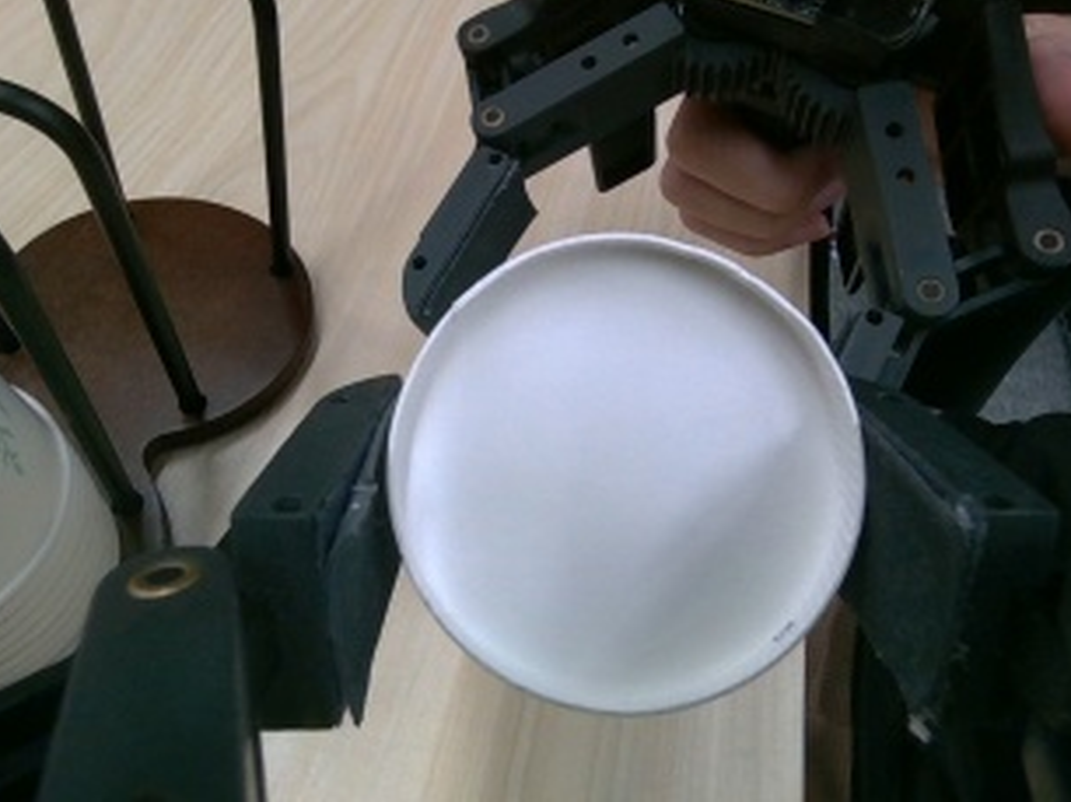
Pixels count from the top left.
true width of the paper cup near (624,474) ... 0.05 m
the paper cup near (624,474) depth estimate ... 0.08 m
